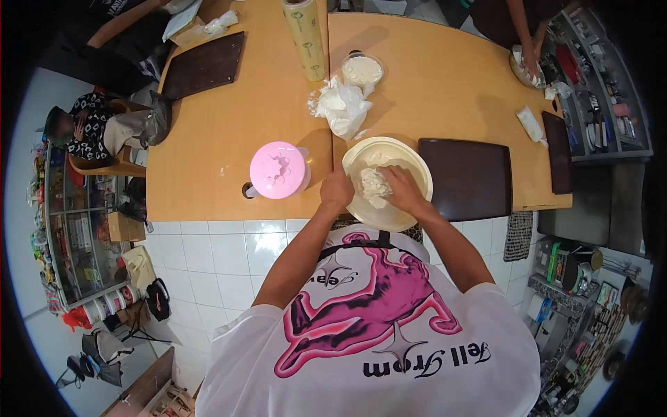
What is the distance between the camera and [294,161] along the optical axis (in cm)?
41.8

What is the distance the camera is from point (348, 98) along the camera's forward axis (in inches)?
17.20

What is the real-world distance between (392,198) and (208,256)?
141.5 centimetres

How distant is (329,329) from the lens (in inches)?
8.36

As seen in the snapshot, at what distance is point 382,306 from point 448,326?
91 millimetres

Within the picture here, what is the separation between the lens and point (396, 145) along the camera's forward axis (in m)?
0.481

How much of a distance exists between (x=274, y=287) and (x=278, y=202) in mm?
286

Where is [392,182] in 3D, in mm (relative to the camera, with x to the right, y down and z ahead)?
(131, -61, 463)

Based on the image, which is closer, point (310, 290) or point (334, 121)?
point (310, 290)

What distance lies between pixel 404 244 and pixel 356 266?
0.168 metres

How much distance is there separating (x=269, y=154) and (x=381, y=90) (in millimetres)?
390

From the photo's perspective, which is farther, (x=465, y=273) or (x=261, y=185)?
(x=261, y=185)

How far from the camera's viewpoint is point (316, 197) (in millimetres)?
570

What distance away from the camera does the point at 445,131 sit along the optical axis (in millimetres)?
549

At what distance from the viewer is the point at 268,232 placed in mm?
1357

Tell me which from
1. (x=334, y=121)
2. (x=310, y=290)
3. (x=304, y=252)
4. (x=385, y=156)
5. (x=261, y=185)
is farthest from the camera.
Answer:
(x=385, y=156)

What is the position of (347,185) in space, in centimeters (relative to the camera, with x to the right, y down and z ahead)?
(3.1, -5.4, 46.9)

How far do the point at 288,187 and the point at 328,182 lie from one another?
0.094m

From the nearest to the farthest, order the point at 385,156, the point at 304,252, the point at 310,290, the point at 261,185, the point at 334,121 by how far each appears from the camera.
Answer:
1. the point at 310,290
2. the point at 304,252
3. the point at 261,185
4. the point at 334,121
5. the point at 385,156

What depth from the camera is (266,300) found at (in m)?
0.322

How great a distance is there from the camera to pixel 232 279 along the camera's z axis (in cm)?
135.9

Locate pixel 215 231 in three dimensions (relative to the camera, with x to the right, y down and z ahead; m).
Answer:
(-0.829, 0.150, 1.335)
